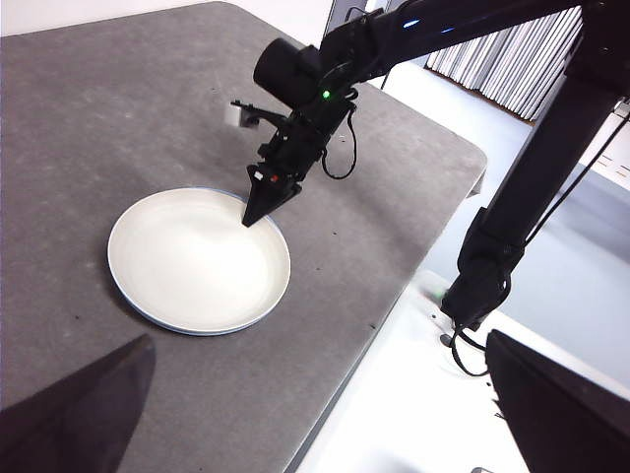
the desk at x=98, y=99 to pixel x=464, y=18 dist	57 cm
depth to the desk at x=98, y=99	72 cm
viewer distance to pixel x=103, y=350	44 cm
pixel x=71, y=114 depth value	67 cm
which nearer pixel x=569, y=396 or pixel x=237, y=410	pixel x=569, y=396
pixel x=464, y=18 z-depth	44 cm
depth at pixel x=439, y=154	93 cm
